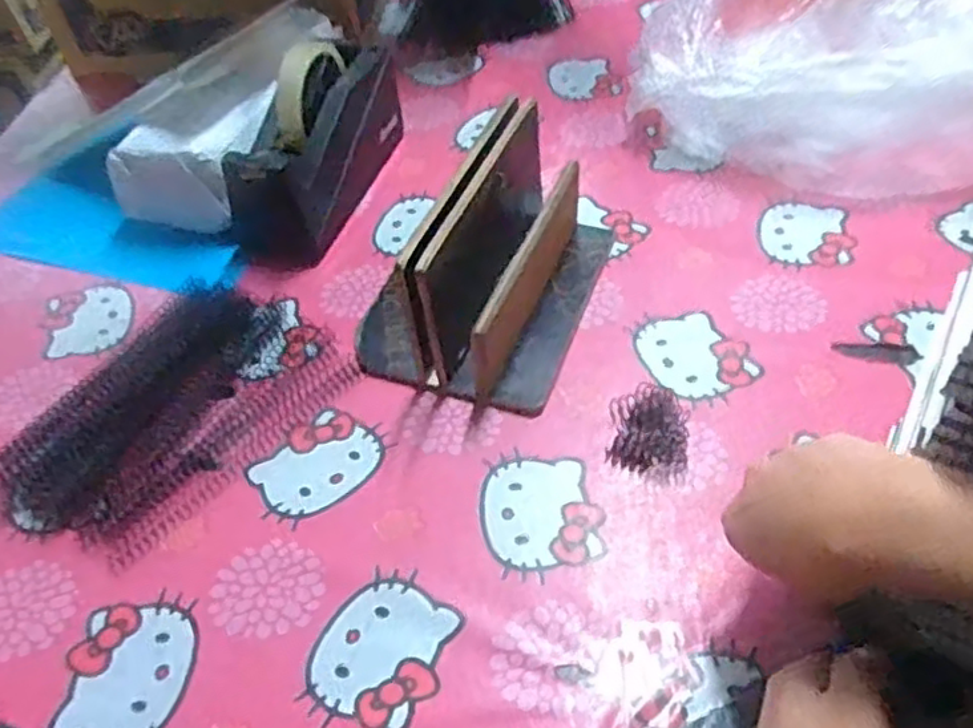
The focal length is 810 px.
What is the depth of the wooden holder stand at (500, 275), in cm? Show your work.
Edge pixels: (535, 101), (414, 387)
Actual size: about 22.3 cm
Apparent size = sqrt((535 - 414)^2 + (387 - 101)^2) = 311 px
Distance = focal length * actual size / apparent size = 810 * 22.3 / 311 = 58.1 cm
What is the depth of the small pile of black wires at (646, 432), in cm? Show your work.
Edge pixels: (648, 383), (648, 479)
Actual size: about 6.2 cm
Apparent size = 479 - 383 = 96 px
Distance = focal length * actual size / apparent size = 810 * 6.2 / 96 = 52.3 cm
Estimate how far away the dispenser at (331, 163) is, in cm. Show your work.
Edge pixels: (384, 50), (247, 256)
Actual size: about 21.3 cm
Apparent size = sqrt((384 - 247)^2 + (256 - 50)^2) = 247 px
Distance = focal length * actual size / apparent size = 810 * 21.3 / 247 = 69.9 cm
